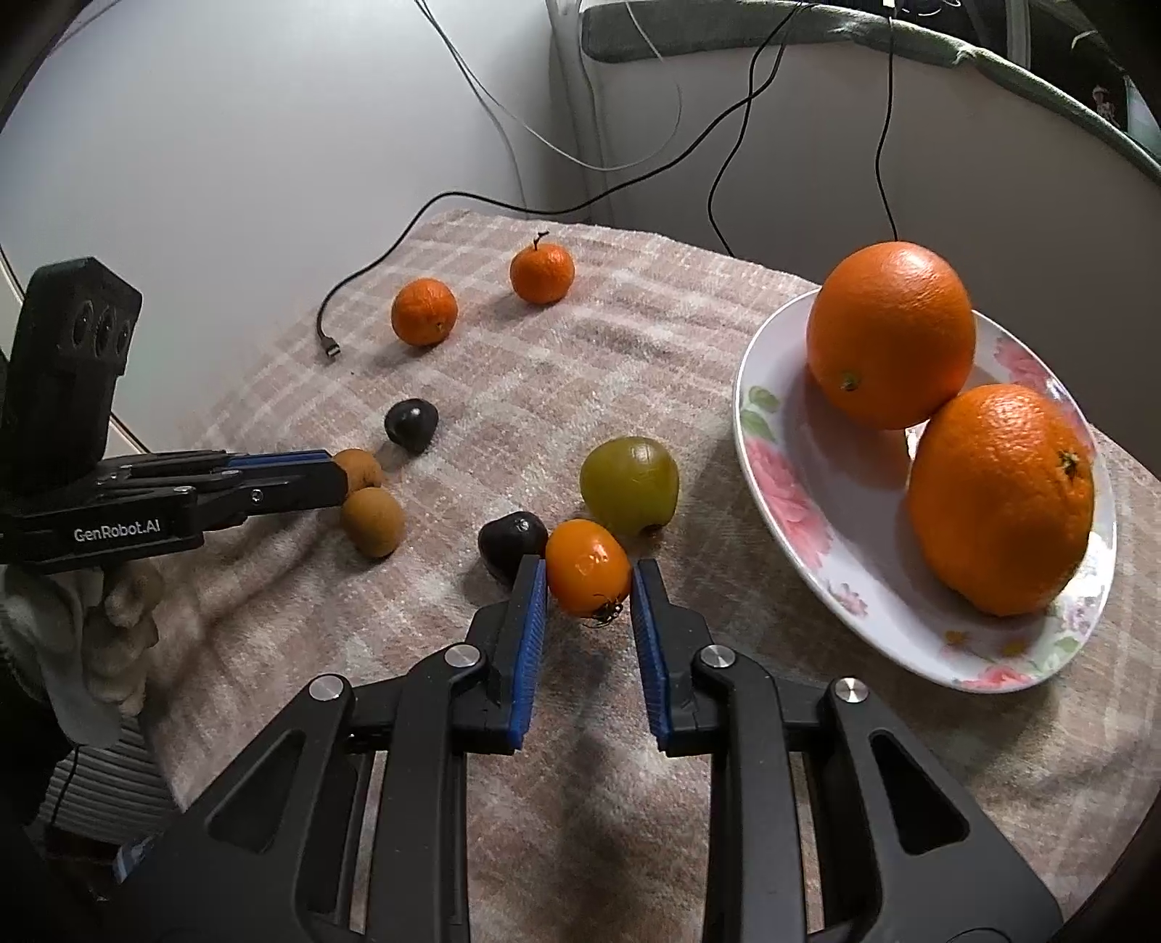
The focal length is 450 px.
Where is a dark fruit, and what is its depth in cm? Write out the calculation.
Position in the image: (517, 535)
Endpoints: (485, 566), (537, 517)
Span in pixels = sqrt((537 - 485)**2 + (566 - 517)**2) = 71 px
Physical span ~ 2.4 cm
Depth = focal length * physical span / span in pixels = 450 * 2.4 / 71 = 15.2 cm
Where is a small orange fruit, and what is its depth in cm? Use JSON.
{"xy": [542, 273], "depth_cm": 23.3}
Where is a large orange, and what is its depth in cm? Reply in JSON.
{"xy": [892, 322], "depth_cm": 10.8}
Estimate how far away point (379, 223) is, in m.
0.35
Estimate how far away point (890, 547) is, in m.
0.12
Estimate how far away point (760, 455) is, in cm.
12.9
